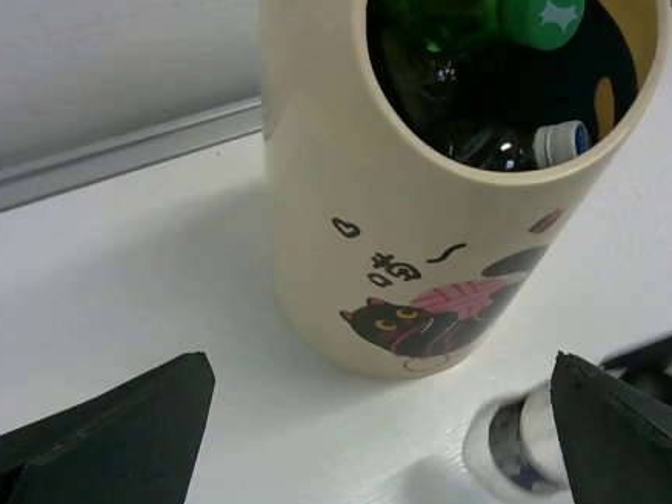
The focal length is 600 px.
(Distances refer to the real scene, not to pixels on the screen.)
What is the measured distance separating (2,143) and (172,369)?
0.52 metres

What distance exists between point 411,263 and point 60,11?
14.53 inches

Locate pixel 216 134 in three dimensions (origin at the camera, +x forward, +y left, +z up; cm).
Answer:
(59.3, 11.2, 11.0)

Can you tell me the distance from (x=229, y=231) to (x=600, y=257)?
0.34m

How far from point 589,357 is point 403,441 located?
18.1cm

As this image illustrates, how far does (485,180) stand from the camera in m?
0.26

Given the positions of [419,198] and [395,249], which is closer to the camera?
[419,198]

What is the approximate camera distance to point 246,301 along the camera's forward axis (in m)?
0.50

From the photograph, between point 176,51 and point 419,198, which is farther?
point 176,51

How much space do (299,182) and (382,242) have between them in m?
0.06

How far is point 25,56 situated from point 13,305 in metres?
0.20

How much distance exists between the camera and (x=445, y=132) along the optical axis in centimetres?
33.8

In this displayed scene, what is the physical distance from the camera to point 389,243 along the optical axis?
1.023 feet

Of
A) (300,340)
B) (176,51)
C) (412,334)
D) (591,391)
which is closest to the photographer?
(591,391)

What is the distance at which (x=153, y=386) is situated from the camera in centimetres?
12.1

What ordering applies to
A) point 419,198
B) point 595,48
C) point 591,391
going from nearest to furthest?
1. point 591,391
2. point 419,198
3. point 595,48

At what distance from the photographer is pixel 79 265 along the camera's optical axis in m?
0.51

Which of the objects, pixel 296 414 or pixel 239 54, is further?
pixel 239 54

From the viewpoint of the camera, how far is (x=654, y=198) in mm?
587

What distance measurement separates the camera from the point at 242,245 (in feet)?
1.73

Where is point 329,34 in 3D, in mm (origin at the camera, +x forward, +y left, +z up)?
(245, 2, 86)

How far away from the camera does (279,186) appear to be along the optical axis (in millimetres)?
358

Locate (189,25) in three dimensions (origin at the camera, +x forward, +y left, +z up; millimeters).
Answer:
(565, 128, 201)
